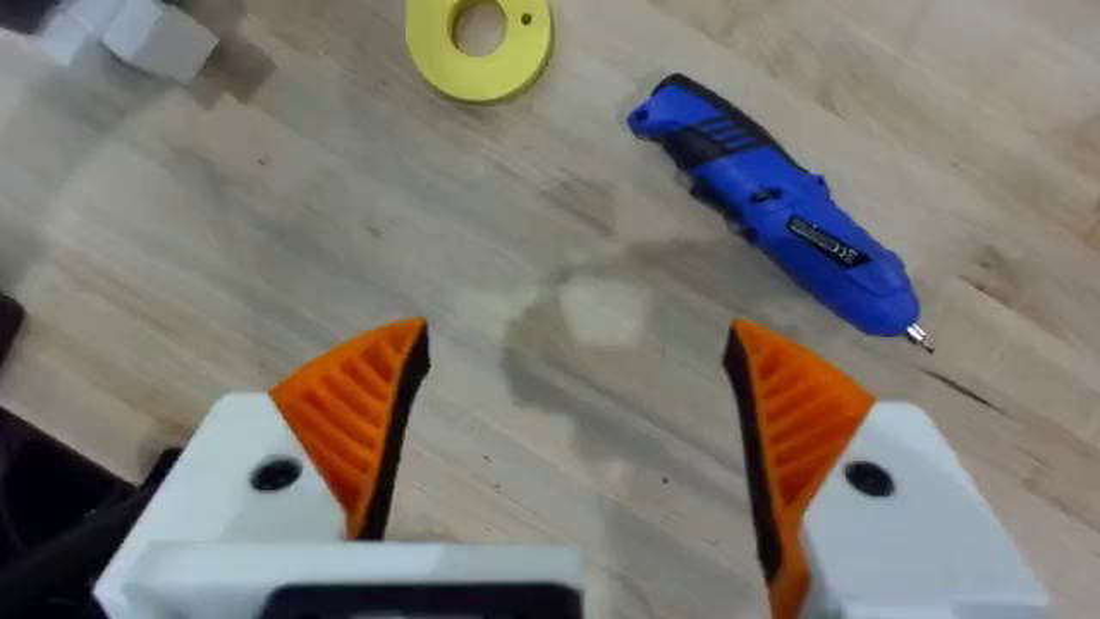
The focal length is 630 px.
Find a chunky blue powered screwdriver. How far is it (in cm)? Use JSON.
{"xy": [782, 210], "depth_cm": 35.9}
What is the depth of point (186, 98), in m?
0.410
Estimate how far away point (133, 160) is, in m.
0.416
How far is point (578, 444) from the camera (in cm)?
41.6
